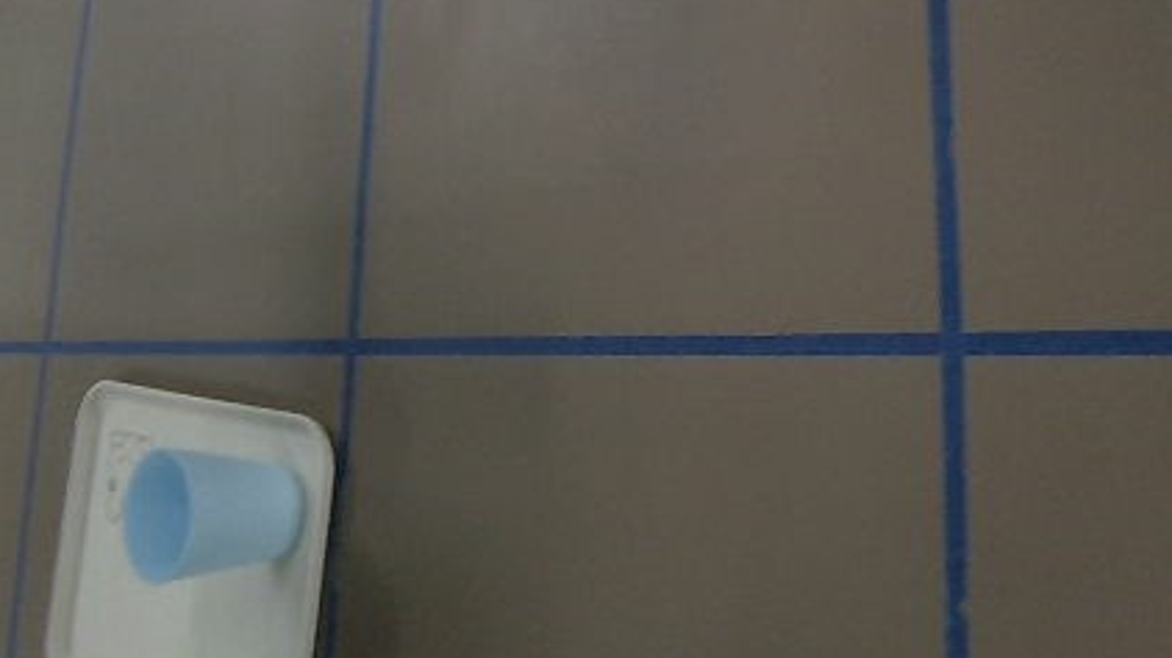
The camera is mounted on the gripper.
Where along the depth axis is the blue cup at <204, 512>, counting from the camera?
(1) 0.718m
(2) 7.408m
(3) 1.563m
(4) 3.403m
(1) 0.718m
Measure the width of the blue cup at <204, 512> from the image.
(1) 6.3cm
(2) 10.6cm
(1) 6.3cm
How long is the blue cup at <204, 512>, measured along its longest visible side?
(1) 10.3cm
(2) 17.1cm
(1) 10.3cm
